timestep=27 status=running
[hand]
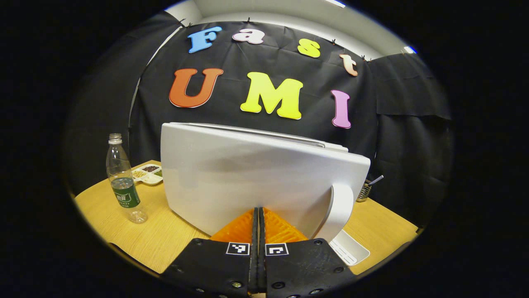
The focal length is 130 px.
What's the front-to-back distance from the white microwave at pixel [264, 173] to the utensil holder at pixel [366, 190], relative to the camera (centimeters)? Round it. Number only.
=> 25
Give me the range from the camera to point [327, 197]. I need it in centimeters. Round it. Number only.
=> 12
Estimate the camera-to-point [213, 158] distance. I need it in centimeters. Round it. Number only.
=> 15
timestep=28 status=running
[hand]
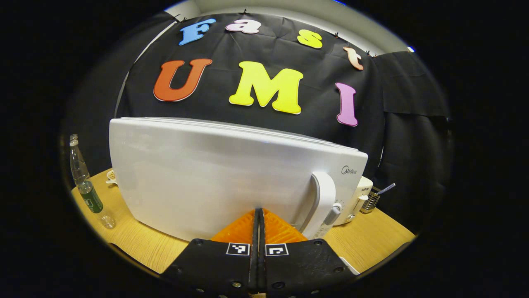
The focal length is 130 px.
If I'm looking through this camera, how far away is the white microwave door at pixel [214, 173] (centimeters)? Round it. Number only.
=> 11
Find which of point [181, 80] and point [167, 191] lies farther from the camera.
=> point [181, 80]
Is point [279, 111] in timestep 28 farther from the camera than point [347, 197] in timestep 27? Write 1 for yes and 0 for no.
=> 1
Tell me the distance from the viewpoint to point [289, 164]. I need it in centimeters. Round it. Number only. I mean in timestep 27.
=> 13
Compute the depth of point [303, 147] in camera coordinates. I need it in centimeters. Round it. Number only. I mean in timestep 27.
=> 13
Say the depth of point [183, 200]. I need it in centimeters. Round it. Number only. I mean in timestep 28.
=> 12
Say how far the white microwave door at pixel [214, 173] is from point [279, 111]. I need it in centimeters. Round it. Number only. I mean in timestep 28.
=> 53
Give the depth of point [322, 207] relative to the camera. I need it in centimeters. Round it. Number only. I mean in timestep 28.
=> 11
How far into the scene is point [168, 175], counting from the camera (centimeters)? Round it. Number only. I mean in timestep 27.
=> 20
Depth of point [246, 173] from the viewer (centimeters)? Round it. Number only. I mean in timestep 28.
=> 12
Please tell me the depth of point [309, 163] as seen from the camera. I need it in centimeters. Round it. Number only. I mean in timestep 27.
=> 12
